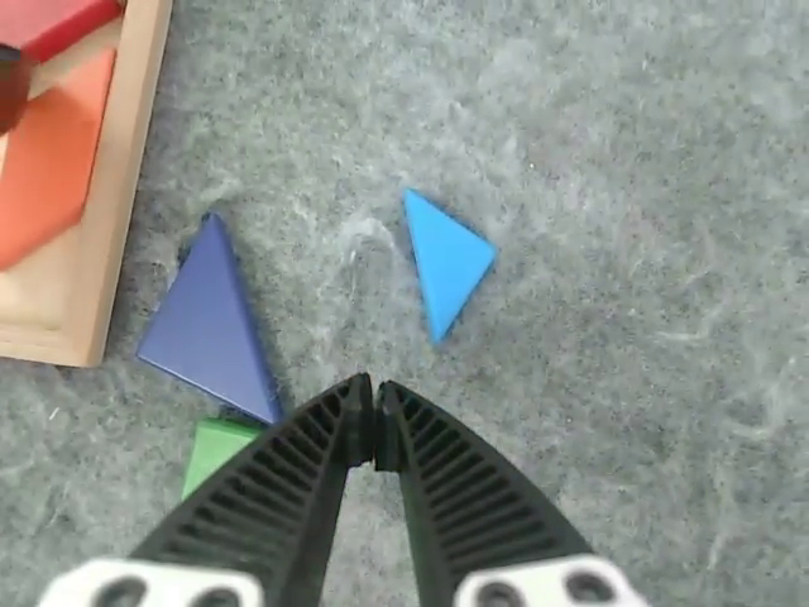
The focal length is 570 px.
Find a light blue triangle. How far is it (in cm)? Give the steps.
Position in the image: (445, 259)
Opposite edges: (416, 267), (494, 250)
Size in the image = sqrt((494 - 416)^2 + (267 - 250)^2) = 80 px
True size: about 2.5 cm
Distance = focal length * true size / size in the image = 570 * 2.5 / 80 = 17.8 cm
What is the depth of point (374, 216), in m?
0.182
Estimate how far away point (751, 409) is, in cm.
18.5
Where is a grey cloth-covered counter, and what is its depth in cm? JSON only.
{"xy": [632, 152], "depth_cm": 18.9}
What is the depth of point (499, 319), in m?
0.183
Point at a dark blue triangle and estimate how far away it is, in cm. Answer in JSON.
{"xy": [209, 323], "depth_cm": 16.9}
